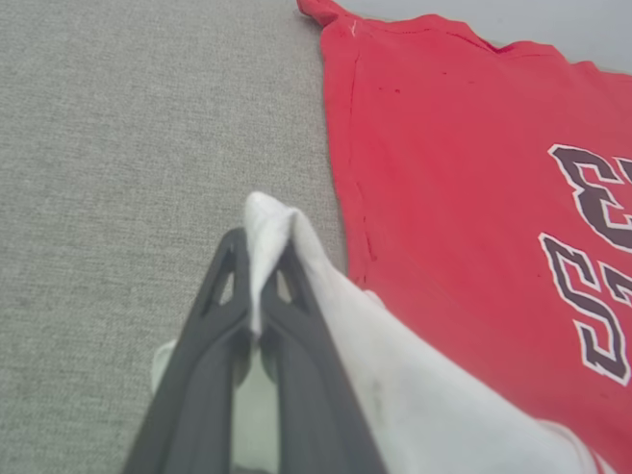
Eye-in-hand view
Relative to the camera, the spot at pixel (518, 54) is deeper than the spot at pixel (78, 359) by 0.250 meters.
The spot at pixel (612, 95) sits 0.391 meters from the camera.
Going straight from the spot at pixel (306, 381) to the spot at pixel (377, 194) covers 0.171 meters.
